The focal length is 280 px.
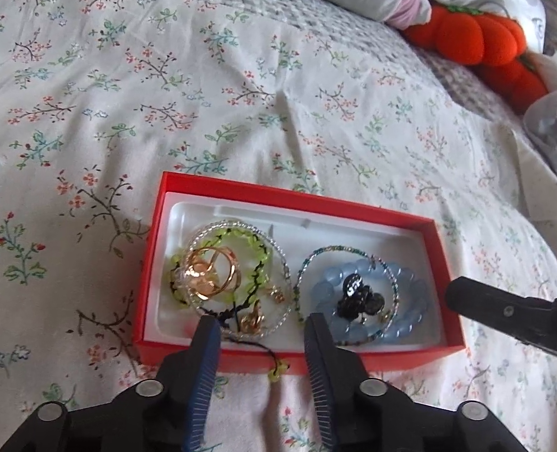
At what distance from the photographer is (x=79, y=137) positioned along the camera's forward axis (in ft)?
0.720

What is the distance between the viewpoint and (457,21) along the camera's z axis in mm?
608

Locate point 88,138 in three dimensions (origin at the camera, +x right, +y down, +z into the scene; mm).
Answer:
(-146, -68, 222)

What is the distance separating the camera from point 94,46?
11.85 inches

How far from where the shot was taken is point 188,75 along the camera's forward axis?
1.079ft

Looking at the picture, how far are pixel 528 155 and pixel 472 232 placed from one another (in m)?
0.281

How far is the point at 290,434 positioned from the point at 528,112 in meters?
0.798

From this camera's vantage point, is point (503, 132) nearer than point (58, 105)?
No

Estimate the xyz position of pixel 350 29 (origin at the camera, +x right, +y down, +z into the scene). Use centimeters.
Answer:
(12.7, -33.8, 49.4)

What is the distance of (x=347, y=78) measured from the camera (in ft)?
1.292

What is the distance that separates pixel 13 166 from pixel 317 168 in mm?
246

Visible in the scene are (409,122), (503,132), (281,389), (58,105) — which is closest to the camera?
(281,389)

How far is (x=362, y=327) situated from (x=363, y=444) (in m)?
0.113

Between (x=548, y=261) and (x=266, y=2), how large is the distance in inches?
21.83

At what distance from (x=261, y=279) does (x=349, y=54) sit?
36.2 centimetres

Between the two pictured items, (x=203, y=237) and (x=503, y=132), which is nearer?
(x=203, y=237)

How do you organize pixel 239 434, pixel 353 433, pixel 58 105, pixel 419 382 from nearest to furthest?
pixel 353 433 < pixel 239 434 < pixel 419 382 < pixel 58 105

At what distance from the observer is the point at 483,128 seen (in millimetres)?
479

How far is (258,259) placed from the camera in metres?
0.182

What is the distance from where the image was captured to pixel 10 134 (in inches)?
7.65

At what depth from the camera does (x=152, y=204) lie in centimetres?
21.4

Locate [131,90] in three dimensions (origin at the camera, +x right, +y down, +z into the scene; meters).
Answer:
(-0.143, -0.135, 0.287)

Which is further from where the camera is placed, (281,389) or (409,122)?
(409,122)
